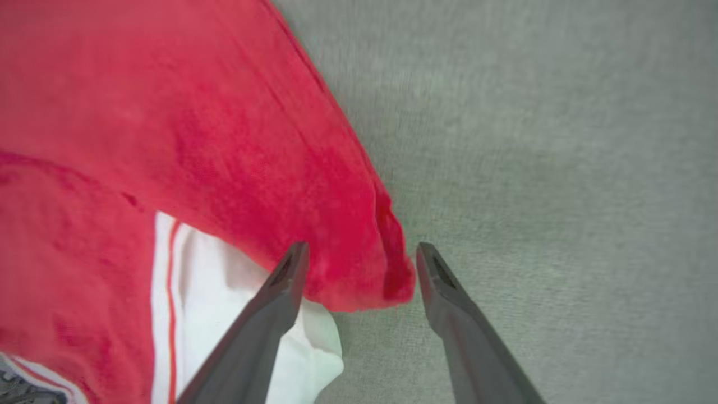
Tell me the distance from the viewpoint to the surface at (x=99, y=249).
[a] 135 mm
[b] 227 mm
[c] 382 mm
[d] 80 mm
[a] 135 mm
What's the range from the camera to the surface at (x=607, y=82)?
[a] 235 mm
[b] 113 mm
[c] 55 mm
[b] 113 mm
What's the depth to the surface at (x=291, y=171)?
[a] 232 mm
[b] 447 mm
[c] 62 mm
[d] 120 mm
[d] 120 mm
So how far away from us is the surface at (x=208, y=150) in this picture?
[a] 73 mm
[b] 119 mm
[b] 119 mm
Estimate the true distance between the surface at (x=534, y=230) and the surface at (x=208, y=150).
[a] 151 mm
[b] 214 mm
[a] 151 mm
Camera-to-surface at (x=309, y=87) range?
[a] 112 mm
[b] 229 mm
[a] 112 mm
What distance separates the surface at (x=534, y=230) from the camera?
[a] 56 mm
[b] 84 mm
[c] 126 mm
[c] 126 mm
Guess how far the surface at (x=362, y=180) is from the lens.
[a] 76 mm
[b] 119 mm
[b] 119 mm
